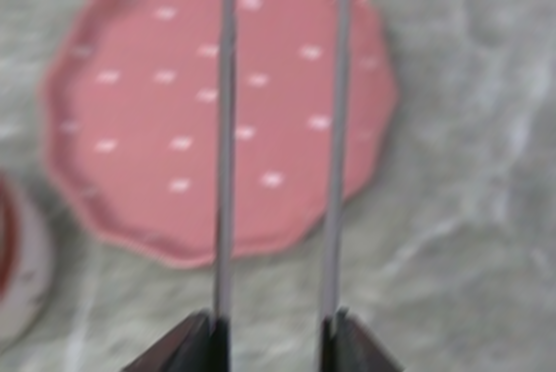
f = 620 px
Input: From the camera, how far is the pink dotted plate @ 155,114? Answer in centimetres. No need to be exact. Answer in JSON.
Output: {"value_cm": 35}
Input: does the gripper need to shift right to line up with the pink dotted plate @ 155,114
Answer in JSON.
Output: {"value": false}
